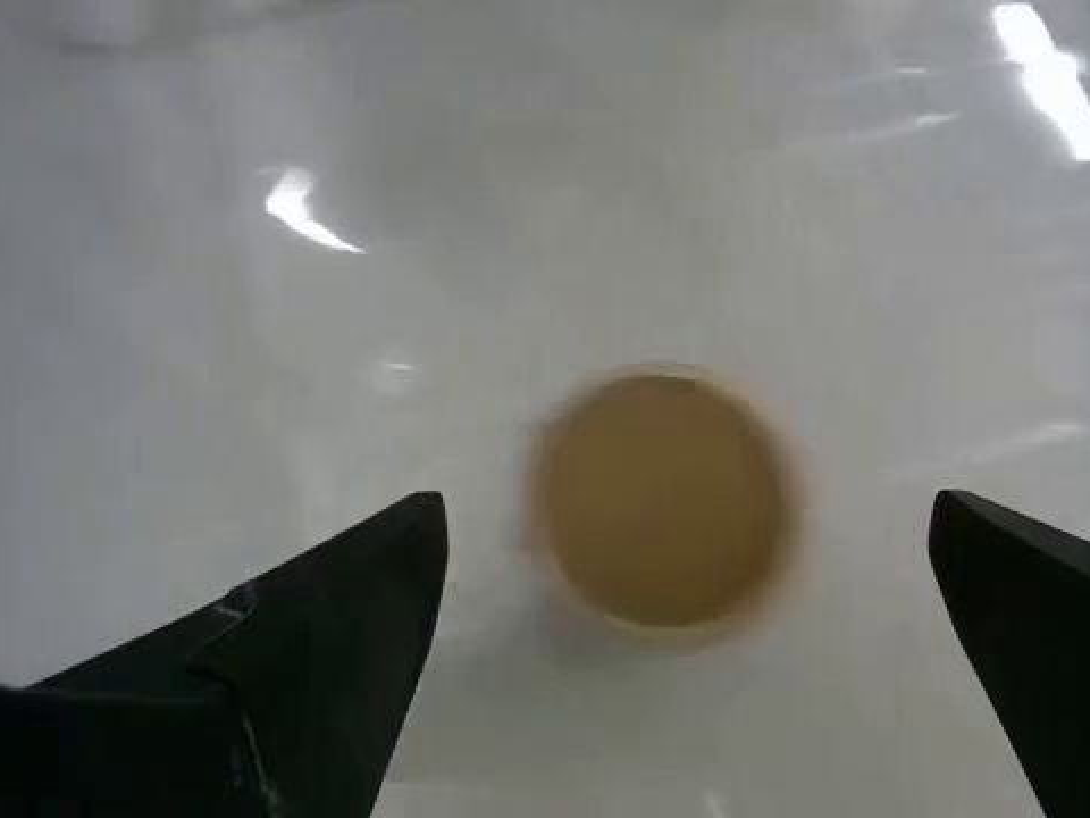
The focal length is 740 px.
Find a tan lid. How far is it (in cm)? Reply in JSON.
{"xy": [661, 498], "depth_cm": 15.1}
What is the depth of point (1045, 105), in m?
0.36
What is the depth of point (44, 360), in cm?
24.9
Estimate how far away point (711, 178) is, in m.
0.31
